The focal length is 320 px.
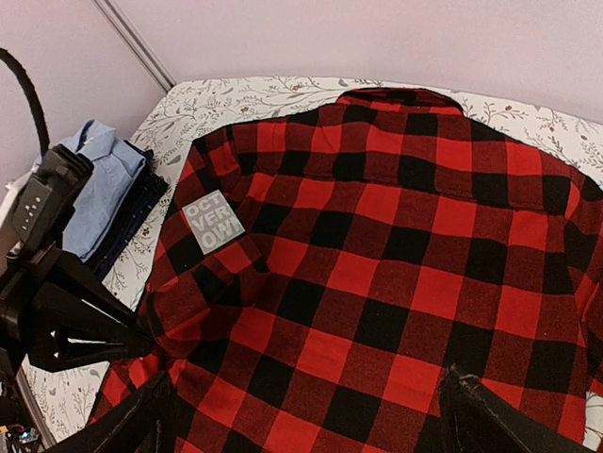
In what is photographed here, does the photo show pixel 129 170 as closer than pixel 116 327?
No

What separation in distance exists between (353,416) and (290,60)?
50.2 centimetres

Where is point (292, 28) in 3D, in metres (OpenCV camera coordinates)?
(-0.016, -0.294, 0.422)

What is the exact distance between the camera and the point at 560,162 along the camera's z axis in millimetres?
257

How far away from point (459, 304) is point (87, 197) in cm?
48.6

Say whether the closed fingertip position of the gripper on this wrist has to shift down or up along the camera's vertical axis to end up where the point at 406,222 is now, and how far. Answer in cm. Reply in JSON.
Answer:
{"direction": "up", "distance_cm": 5.5}

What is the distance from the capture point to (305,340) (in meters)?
0.28

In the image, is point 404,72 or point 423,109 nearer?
point 423,109

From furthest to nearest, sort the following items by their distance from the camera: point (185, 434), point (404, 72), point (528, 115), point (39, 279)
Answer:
point (404, 72)
point (528, 115)
point (185, 434)
point (39, 279)

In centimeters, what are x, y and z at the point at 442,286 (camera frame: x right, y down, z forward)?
(12.0, 5.3, 25.7)

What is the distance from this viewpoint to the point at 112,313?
17.7 centimetres

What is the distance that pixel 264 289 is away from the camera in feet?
1.02

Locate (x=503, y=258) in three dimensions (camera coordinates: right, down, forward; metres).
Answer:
(0.178, 0.029, 0.247)

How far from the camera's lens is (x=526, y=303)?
0.725ft

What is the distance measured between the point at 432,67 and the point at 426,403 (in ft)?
1.28

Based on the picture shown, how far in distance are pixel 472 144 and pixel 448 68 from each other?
0.430ft

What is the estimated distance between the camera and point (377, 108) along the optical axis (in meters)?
0.38

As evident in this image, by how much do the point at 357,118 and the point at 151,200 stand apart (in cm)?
32.3

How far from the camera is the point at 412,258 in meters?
0.28

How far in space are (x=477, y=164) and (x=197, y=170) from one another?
31.7 centimetres

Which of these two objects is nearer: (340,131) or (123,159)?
(340,131)

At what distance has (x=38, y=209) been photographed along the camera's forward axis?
0.12 metres

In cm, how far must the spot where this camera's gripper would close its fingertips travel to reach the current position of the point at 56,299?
14.8

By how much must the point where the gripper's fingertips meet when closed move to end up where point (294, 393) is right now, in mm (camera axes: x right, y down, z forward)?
(-9, 95, 162)

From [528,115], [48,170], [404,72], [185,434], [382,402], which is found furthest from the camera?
[404,72]

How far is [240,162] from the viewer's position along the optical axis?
1.366 ft

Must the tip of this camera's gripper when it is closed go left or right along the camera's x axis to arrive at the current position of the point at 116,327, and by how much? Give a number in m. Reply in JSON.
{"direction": "left", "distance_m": 0.113}
